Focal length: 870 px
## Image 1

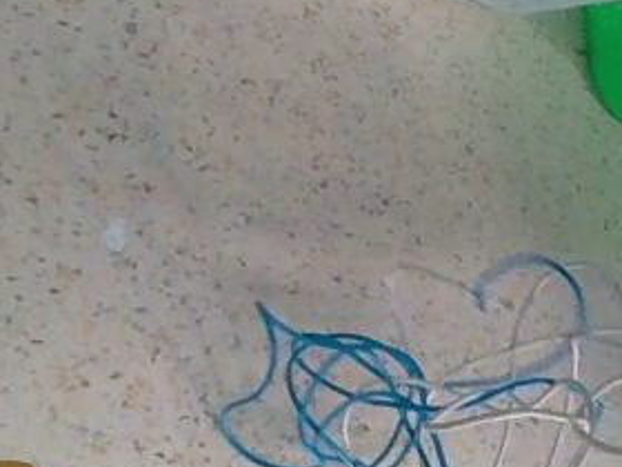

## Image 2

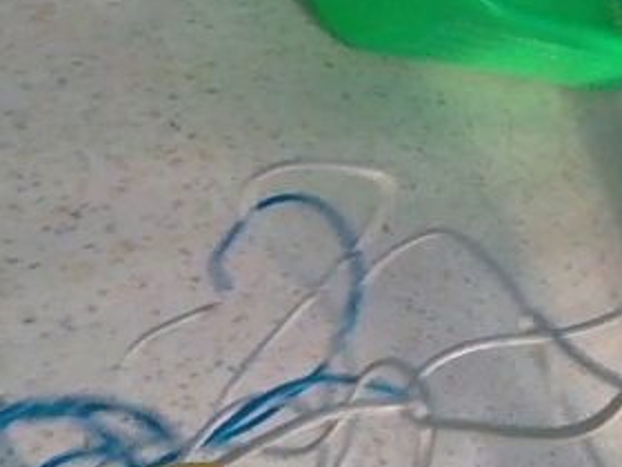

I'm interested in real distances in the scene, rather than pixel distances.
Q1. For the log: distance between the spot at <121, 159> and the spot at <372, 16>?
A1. 0.138 m

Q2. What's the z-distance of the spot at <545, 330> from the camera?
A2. 0.456 m

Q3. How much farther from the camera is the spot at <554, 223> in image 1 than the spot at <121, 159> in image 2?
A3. 0.069 m

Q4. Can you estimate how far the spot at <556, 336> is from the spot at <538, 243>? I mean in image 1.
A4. 0.043 m

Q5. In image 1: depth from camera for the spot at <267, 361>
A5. 0.293 m

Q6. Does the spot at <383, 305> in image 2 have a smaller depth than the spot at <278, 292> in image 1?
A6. no

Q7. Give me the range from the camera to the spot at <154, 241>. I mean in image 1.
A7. 0.280 m

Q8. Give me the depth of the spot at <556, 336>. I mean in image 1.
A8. 0.379 m

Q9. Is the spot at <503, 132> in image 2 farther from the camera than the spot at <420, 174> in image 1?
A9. yes

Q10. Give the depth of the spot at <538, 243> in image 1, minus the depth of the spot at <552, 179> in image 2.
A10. -0.132 m

